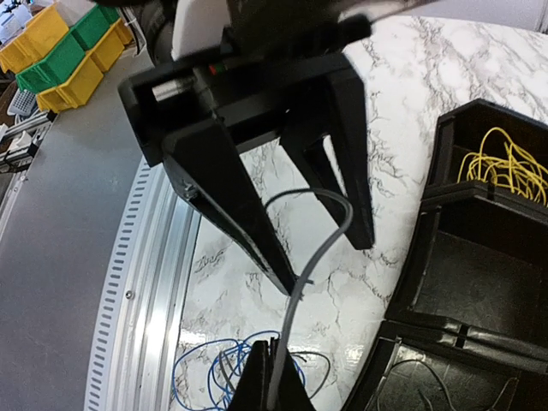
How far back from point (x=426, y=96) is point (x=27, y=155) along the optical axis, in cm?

17.3 cm

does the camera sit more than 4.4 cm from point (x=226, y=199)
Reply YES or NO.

YES

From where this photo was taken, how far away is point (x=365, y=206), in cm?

12.6 cm

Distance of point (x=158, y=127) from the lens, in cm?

10.5 cm

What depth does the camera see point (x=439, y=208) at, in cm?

23.7 cm

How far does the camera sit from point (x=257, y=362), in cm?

7.7 cm

